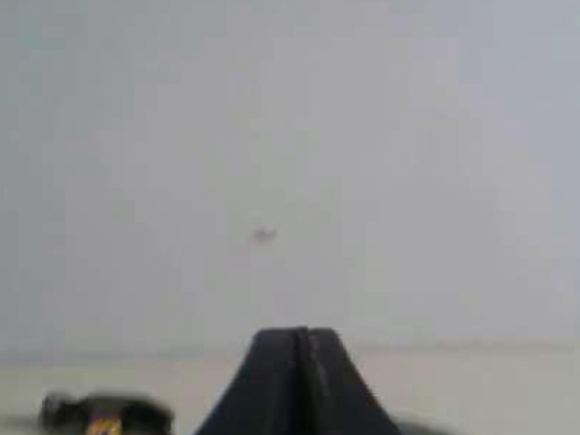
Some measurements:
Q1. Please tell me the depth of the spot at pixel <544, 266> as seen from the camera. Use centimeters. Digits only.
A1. 79.2

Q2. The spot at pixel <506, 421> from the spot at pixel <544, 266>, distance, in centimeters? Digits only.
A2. 21.8

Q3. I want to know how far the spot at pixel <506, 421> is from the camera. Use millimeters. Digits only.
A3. 638

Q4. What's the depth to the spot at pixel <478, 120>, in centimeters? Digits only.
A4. 72.9

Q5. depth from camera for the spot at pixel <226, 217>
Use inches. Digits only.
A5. 27.8

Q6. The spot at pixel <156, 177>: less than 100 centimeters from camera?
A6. Yes.

